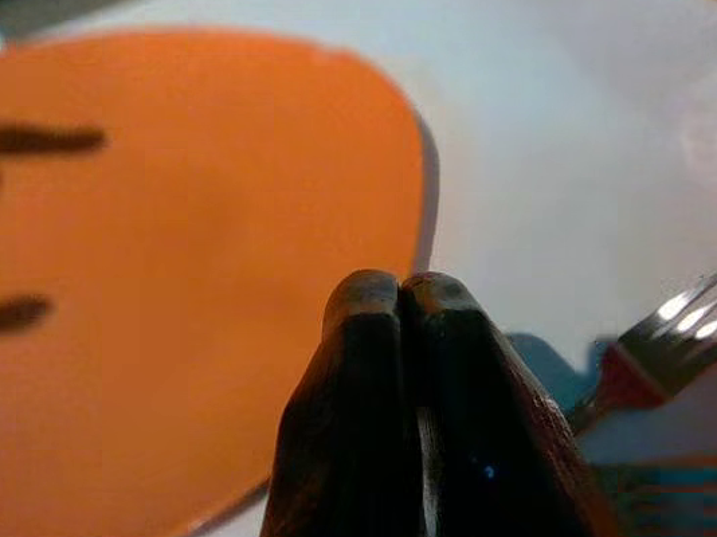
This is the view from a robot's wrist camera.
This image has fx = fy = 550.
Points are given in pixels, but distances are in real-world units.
how far the point at (383, 365) from the point at (416, 249)
Answer:
About 5.2 inches.
Distance of the point at (559, 438) from the lens?
Answer:
About 2.5 inches.
is the point at (383, 365) closer than 5 inches to the camera
(yes/no)
Answer:
Yes.
So how far is the point at (434, 343) from the point at (638, 2)?
Answer:
About 12.3 inches.
From where the camera sits, does the point at (416, 249) lie nearer than the point at (203, 67)? (yes/no)
Answer:
Yes.
Where along the depth axis is the point at (638, 2), counting from the camera?
Answer:
About 11.8 inches.
Along the viewing direction, how far away is the point at (438, 240)?
Answer:
About 8.4 inches.
Find the distance between the point at (438, 240) and the point at (559, 438).
Answer:
About 6.0 inches.
